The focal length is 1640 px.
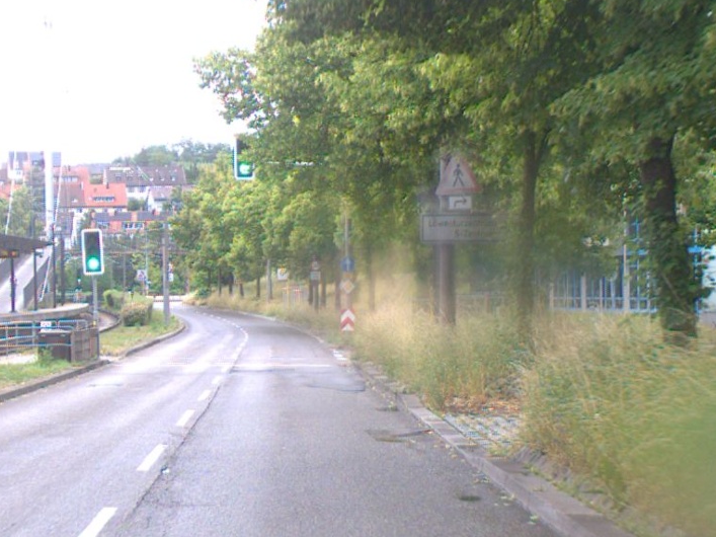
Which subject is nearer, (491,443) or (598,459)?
(598,459)

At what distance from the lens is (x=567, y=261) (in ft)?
117

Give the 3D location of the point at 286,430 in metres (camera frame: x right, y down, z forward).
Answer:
(-0.92, 1.98, 20.88)

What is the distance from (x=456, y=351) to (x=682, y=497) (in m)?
15.8

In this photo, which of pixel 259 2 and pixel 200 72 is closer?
pixel 259 2

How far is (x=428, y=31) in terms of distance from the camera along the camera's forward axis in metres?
16.3

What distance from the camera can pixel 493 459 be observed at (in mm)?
15568

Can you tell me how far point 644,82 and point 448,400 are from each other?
40.8ft

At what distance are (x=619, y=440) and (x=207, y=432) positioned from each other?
9.30m

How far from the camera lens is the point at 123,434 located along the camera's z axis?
66.5ft

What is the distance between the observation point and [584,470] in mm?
12799

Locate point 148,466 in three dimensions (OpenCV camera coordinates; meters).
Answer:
(-2.06, 1.85, 15.92)

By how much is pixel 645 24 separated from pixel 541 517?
12.3 feet

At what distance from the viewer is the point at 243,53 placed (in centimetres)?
3679

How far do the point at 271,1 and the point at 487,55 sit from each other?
4519 mm

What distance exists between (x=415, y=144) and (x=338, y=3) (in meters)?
10.6

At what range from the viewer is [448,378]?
25.1 metres

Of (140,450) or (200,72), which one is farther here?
(200,72)

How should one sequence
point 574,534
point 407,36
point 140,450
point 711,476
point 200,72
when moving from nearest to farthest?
point 711,476 < point 574,534 < point 407,36 < point 140,450 < point 200,72

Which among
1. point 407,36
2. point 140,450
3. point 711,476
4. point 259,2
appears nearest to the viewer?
point 711,476

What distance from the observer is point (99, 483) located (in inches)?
568

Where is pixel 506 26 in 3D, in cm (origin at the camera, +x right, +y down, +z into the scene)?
(146, -225, 1612)

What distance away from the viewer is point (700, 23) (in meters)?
12.6
